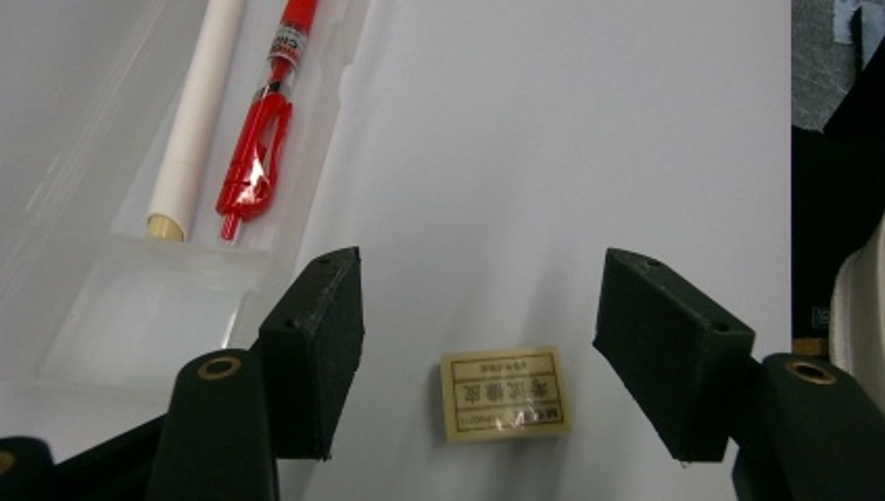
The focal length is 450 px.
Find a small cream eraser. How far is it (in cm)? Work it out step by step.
Position in the image: (506, 399)
Edge pixels: (443, 399), (564, 389)
Apparent span = √((564 - 443)² + (399 - 389)²) = 121 px
Actual span ≈ 3.2 cm
Depth = focal length · actual span / apparent span = 450 · 3.2 / 121 = 11.9 cm
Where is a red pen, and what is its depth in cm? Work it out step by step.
Position in the image: (249, 182)
Edge pixels: (249, 112), (286, 125)
Apparent span = √((286 - 249)² + (125 - 112)²) = 39 px
Actual span ≈ 1.4 cm
Depth = focal length · actual span / apparent span = 450 · 1.4 / 39 = 16.2 cm
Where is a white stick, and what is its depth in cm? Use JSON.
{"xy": [176, 188], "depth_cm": 15.0}
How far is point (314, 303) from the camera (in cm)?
7.3
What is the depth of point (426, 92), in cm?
17.9
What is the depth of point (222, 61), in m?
0.180
